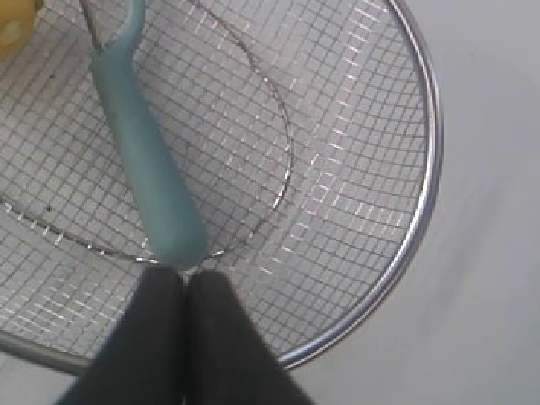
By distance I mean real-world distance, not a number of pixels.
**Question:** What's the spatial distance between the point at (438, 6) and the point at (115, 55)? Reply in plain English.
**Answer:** It's about 15.4 centimeters.

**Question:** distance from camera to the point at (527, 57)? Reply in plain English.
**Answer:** Around 35.9 centimeters.

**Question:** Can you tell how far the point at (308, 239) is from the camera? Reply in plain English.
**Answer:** Close to 34.0 centimeters.

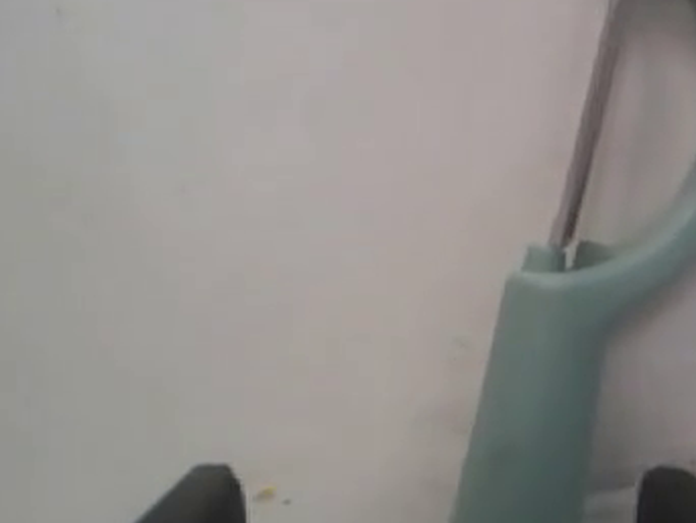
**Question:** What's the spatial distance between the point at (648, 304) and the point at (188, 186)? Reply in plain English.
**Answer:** It's about 7.6 centimeters.

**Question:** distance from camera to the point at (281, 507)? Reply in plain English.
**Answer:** Around 16.3 centimeters.

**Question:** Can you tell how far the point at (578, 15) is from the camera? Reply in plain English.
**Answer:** Close to 16.1 centimeters.

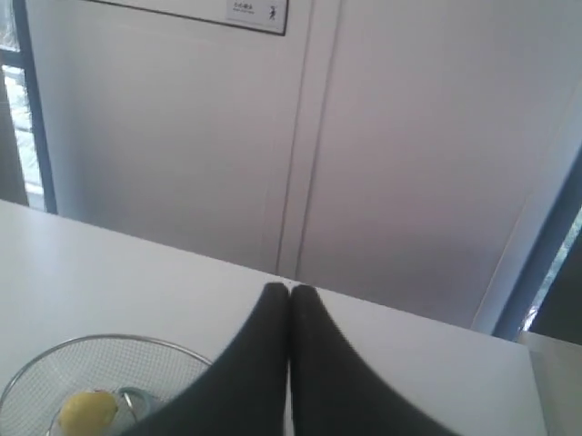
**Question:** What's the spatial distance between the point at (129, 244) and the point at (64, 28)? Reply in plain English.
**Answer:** It's about 62.0 centimeters.

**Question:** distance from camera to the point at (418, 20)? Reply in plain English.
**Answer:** Around 93.1 centimeters.

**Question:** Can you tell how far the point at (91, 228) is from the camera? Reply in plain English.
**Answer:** Close to 100.0 centimeters.

